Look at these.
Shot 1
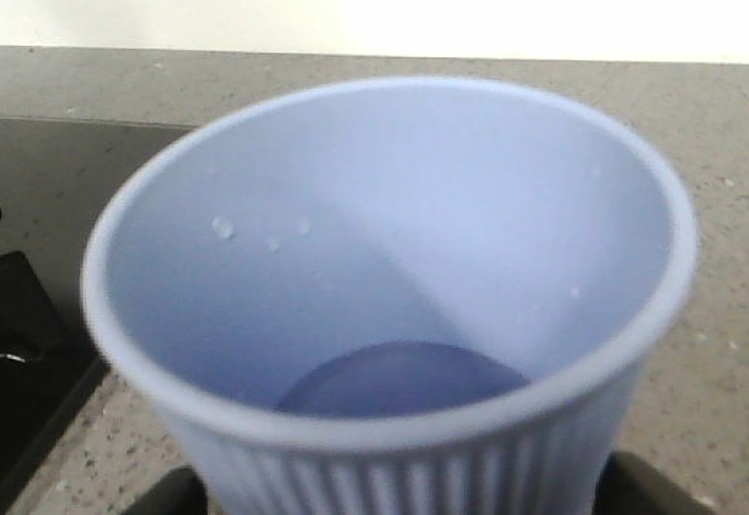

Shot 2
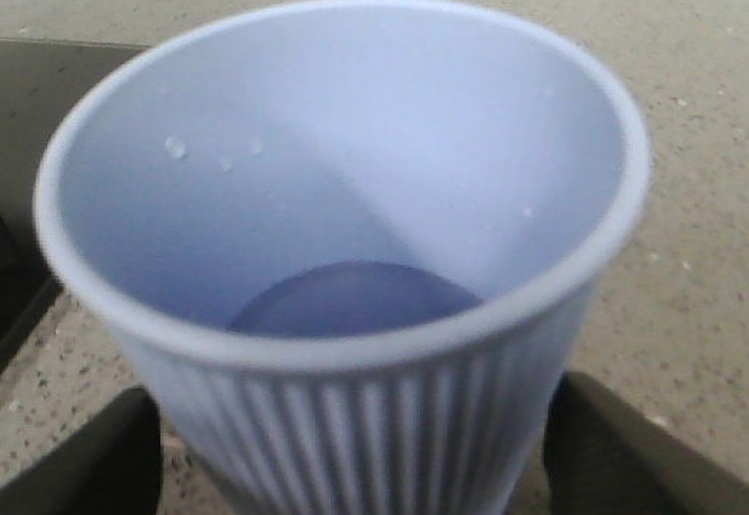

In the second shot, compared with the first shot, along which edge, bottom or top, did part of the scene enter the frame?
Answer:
bottom
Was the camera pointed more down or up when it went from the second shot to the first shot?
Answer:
up
